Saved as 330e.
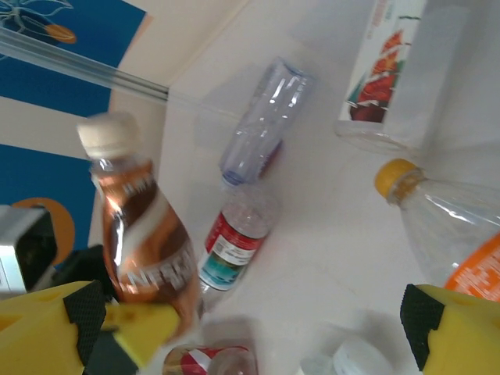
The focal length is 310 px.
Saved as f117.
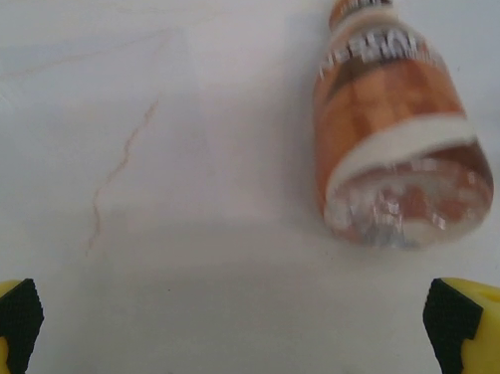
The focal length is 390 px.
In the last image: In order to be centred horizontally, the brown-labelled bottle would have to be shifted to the left.
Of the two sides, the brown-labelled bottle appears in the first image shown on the left.
